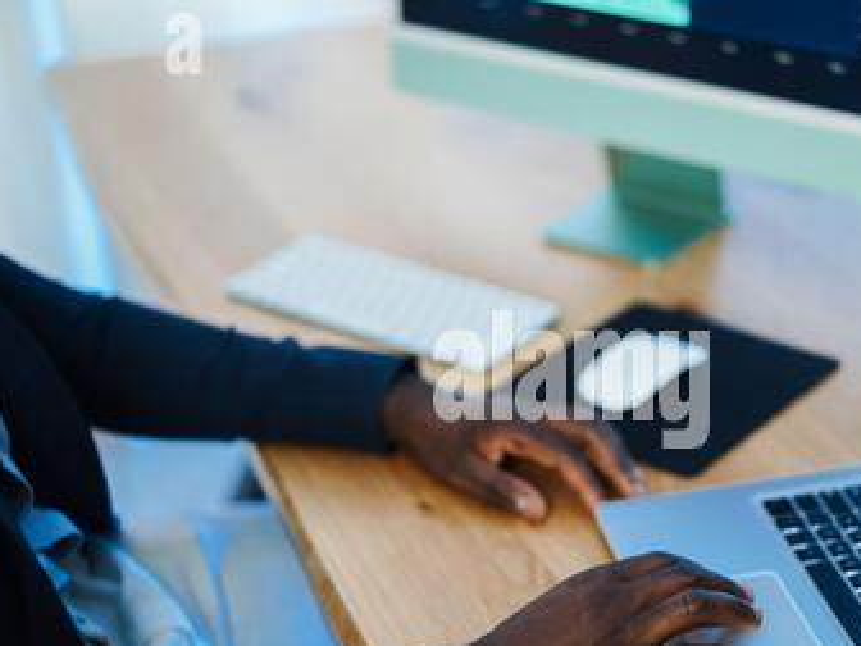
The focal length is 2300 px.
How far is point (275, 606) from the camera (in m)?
1.710
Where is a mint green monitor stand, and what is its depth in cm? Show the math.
Location: (647, 211)
Opposite edges: (549, 237), (721, 190)
Size in the image = sqrt((721 - 549)^2 + (237 - 190)^2) = 178 px
Physical size: about 14.9 cm
Distance from the camera = focal length * physical size / size in the image = 2300 * 14.9 / 178 = 192.5 cm
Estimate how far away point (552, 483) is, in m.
1.581
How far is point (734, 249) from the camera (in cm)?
188.7
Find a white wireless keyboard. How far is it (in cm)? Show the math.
Location: (393, 301)
Opposite edges: (239, 275), (549, 326)
Size in the image = sqrt((549 - 239)^2 + (326 - 275)^2) = 314 px
Physical size: about 24.6 cm
Distance from the camera = focal length * physical size / size in the image = 2300 * 24.6 / 314 = 180.2 cm
